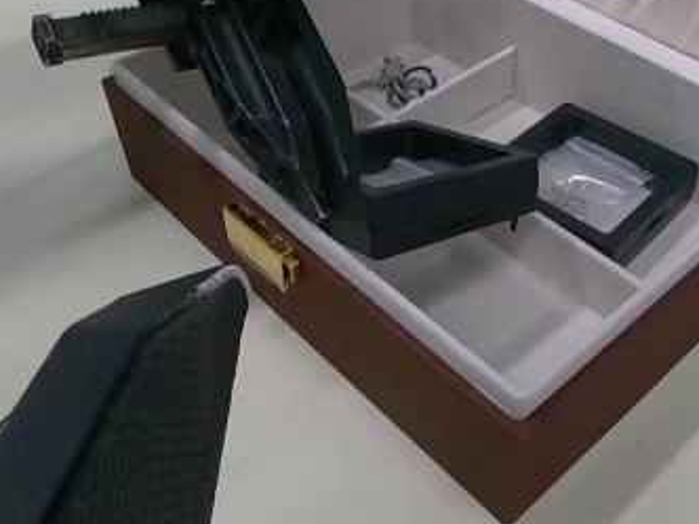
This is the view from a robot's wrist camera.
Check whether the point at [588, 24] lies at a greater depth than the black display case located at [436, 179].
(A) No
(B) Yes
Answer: (B) Yes
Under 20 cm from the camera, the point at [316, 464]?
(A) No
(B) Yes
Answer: (A) No
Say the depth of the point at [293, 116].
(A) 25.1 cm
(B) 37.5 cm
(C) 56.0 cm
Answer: (A) 25.1 cm
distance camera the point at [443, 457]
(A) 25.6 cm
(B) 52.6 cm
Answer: (A) 25.6 cm
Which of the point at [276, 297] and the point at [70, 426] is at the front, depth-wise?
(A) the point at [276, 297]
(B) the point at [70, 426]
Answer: (B) the point at [70, 426]
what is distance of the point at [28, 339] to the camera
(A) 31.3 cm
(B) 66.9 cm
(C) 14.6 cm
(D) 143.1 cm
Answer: (A) 31.3 cm
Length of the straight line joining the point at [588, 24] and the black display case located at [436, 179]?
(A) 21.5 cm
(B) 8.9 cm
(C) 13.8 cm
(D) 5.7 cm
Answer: (C) 13.8 cm
